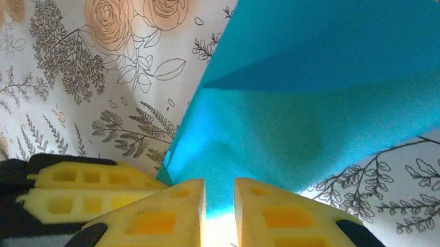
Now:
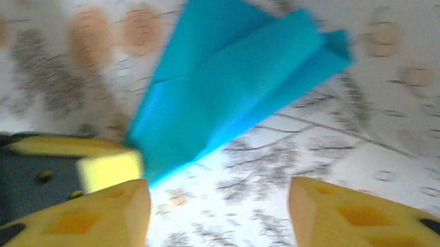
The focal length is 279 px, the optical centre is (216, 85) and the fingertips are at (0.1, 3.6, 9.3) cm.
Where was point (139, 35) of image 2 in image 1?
[164, 3]
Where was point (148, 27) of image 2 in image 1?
out of view
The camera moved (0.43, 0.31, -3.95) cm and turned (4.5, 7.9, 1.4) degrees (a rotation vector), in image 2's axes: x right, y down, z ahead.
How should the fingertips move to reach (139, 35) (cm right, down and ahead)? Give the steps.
Match in image 1: (164, 3)
Lens distortion: small
Without the rotation = (164, 3) rotated by (-4.5, -7.9, -1.4) degrees = (123, 26)
Shift in x = 123 - 139 = -16 px
Pixels from centre = 123 - 216 = -93 px
Depth = (focal length * move right - pixels from centre * move ahead) / shift = (279 * 0.43 - (-93) * (-3.95)) / (-16) = (119.97 - 367.35) / (-16) = -247.38 / (-16) = 15.5 cm
Right of the camera = (x - centre x) * depth / focal length = (139 - 216) * 15.5 / 279 = -4.3 cm
Down from the camera = (y - centre y) * depth / focal length = (35 - 85) * 15.5 / 279 = -2.8 cm
From the fingertips = (right, down, depth) - fingertips = (-4.3, -2.8, 15.5) - (0.1, 3.6, 9.3) = (-4.4, -6.4, 6.2) cm
If I closed now, would that point be between the fingertips? no
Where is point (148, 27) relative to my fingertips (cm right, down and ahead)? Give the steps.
Match in image 1: out of view, so can't triangulate
Depth by eye ~ 15.5 cm
Right of the camera = (x - centre x) * depth / focal length = (148 - 216) * 15.5 / 279 = -3.8 cm
Down from the camera = (y - centre y) * depth / focal length = (27 - 85) * 15.5 / 279 = -3.2 cm
From the fingertips = (right, down, depth) - fingertips = (-3.8, -3.2, 15.5) - (0.1, 3.6, 9.3) = (-3.9, -6.8, 6.2) cm
If I closed now, would that point be between the fingertips? no
